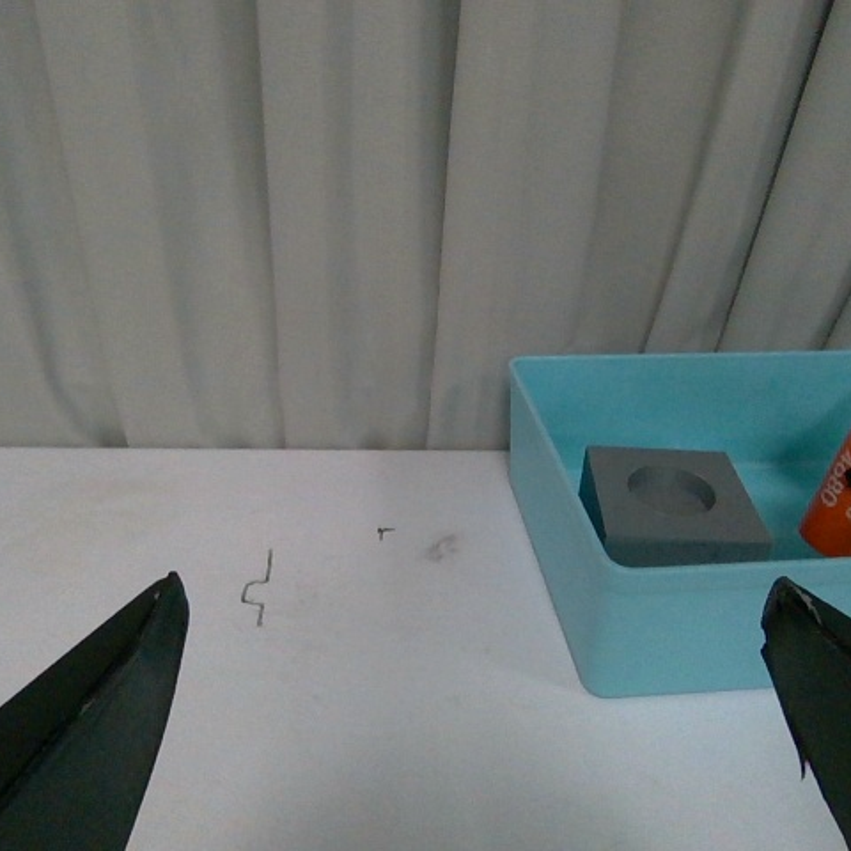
the orange cylinder seen at (848, 522) along-axis offset from the fingertips ... 10.7 inches
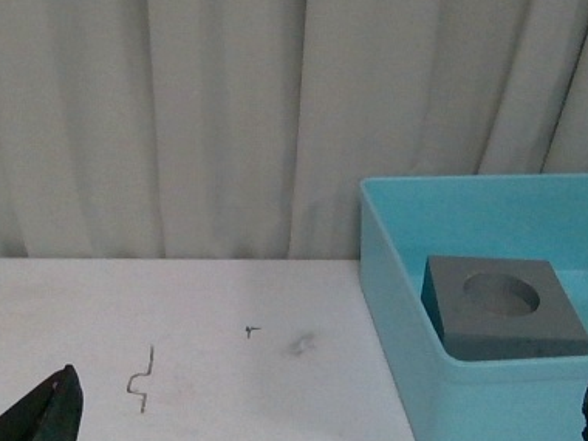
the recessed cube seen at (492, 307) along-axis offset from the fingertips ... 10.4 inches
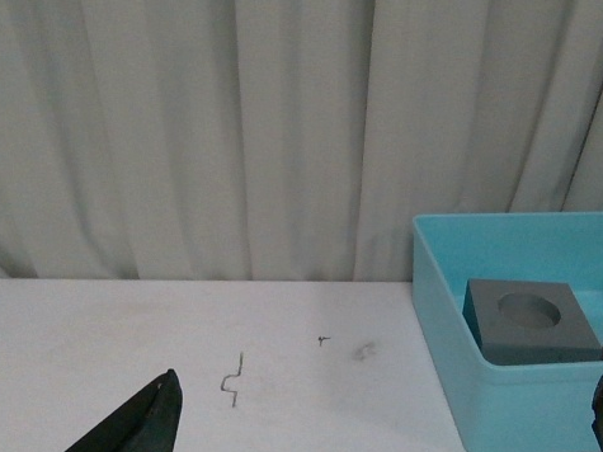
the recessed cube seen at (524, 321) along-axis offset from the fingertips ... 10.3 inches
